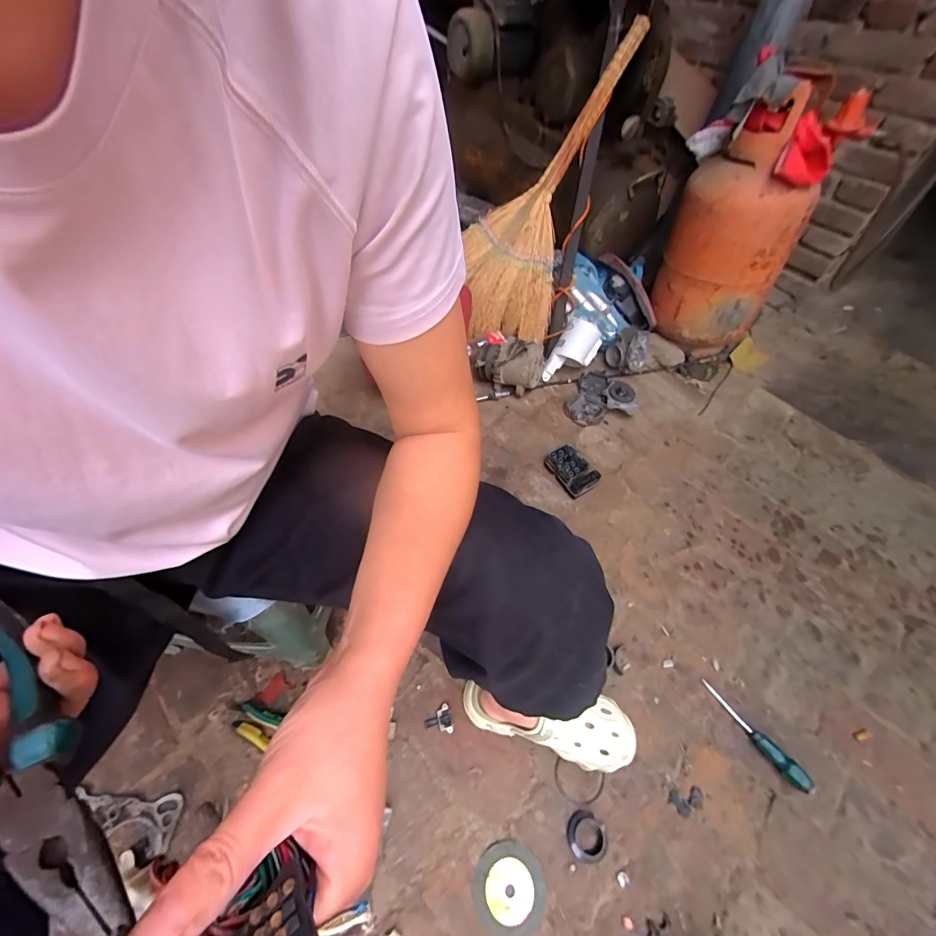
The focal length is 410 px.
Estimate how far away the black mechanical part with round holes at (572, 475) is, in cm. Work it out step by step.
Opposite edges: (553, 449), (590, 490)
Real size across the view ≈ 12.8 cm
Size in the image = √((590 - 553)² + (490 - 449)²) = 55 px
Distance from the camera = focal length × real size / size in the image = 410 × 12.8 / 55 = 95.4 cm
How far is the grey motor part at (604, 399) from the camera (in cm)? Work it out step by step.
Opposite edges: (564, 404), (638, 404)
Real size across the view ≈ 20.4 cm
Size in the image = 638 - 564 = 74 px
Distance from the camera = focal length × real size / size in the image = 410 × 20.4 / 74 = 113.0 cm
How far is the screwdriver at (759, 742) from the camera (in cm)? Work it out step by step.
Opposite edges: (702, 680), (812, 791)
Real size across the view ≈ 26.1 cm
Size in the image = √((812 - 702)² + (791 - 680)²) = 156 px
Distance from the camera = focal length × real size / size in the image = 410 × 26.1 / 156 = 68.6 cm
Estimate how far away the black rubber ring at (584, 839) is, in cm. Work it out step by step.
Opposite edges: (586, 809), (586, 863)
Real size across the view ≈ 8.0 cm
Size in the image = 863 - 809 = 54 px
Distance from the camera = focal length × real size / size in the image = 410 × 8.0 / 54 = 60.7 cm
